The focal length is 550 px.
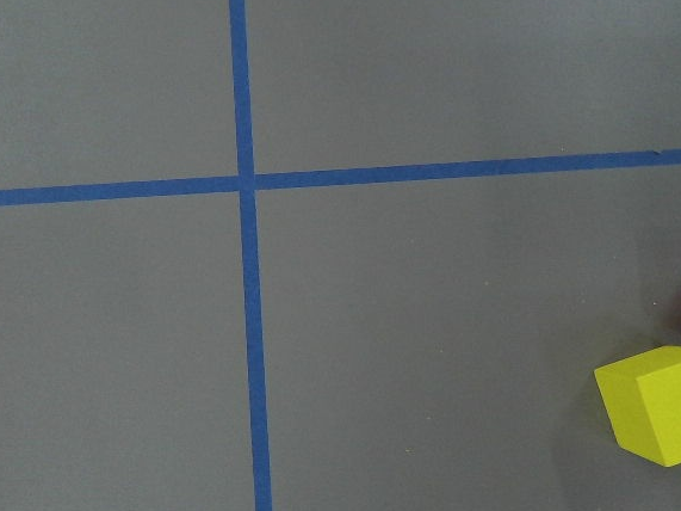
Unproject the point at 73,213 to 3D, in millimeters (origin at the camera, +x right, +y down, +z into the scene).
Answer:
(-166, -26, 347)

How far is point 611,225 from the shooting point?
35.3 cm

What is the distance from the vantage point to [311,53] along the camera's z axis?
0.359 meters

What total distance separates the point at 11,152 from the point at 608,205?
0.381m

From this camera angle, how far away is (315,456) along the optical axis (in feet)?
1.105

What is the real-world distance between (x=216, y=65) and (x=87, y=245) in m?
0.140

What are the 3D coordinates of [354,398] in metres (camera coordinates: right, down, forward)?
(0.009, 0.088, 0.340)

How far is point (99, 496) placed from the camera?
0.332 meters

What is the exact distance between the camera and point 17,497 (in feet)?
1.088

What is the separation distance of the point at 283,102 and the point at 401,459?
236 millimetres

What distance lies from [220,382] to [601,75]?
12.40 inches

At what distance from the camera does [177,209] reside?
1.144 feet

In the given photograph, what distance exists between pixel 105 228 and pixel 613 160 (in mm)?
327

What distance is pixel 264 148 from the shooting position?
0.353 metres

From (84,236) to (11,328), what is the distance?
0.231 feet

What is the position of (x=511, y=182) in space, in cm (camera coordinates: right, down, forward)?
(11.0, -4.7, 35.5)

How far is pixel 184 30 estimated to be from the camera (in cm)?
35.9

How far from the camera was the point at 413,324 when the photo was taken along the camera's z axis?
0.345 meters
